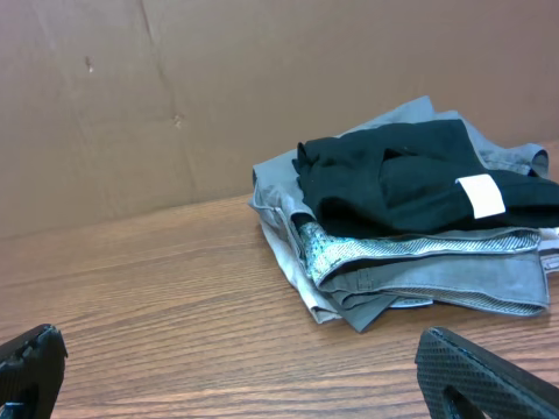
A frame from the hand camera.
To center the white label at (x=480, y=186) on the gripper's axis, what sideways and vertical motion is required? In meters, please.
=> right by 0.19; down by 0.04
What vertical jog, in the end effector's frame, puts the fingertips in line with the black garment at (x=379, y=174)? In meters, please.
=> down by 0.04
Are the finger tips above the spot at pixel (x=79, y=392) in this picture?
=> yes
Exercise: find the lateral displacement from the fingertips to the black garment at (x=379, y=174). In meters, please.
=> right by 0.12
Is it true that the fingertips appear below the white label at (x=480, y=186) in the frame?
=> yes
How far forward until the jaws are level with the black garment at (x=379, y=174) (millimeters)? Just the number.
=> 244
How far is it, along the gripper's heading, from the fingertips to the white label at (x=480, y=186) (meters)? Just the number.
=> 0.21
